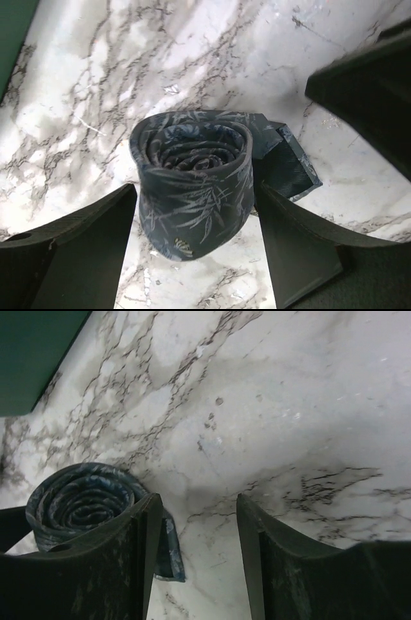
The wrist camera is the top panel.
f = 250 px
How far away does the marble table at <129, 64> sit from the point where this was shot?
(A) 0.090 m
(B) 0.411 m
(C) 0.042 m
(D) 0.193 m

(D)

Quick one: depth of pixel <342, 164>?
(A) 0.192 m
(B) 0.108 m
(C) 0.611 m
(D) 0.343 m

(A)

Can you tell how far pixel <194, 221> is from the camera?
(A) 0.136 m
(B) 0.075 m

(A)

